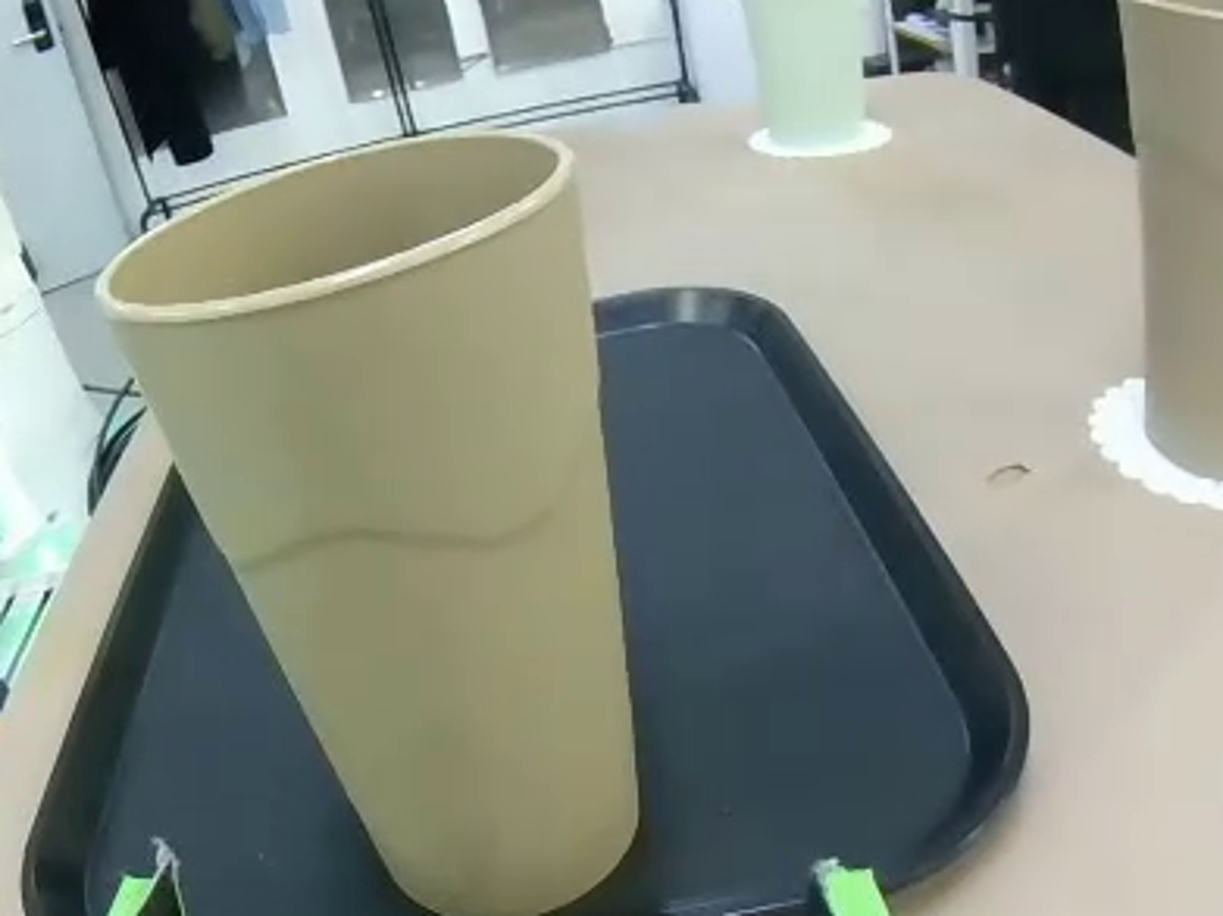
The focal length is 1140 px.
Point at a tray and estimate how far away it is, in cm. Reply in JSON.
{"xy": [827, 695], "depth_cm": 28.8}
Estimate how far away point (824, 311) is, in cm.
48.2
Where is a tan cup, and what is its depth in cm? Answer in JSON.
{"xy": [361, 332], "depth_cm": 16.3}
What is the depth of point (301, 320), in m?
0.16
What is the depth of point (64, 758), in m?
0.32
